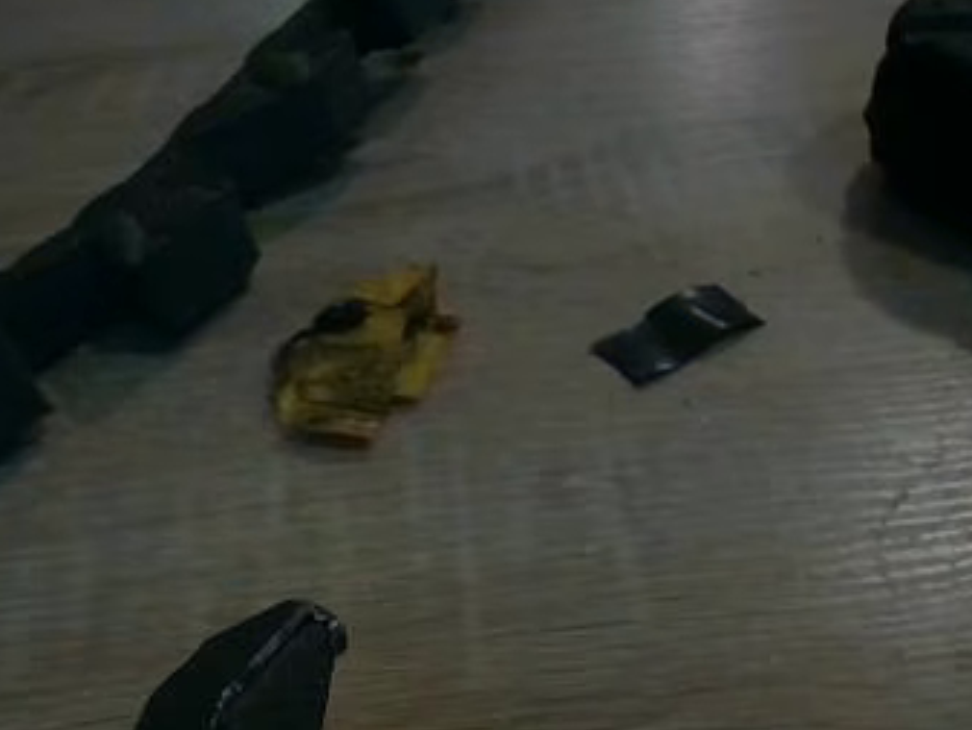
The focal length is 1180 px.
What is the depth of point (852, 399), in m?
0.23
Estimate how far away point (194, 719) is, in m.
0.08
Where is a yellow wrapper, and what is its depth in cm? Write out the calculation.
Position in the image: (359, 353)
Opposite edges: (280, 430), (440, 297)
Apparent size = sqrt((440 - 280)^2 + (430 - 297)^2) = 208 px
True size ≈ 4.5 cm
Distance from the camera = focal length * true size / apparent size = 1180 * 4.5 / 208 = 25.5 cm
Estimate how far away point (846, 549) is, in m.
0.20
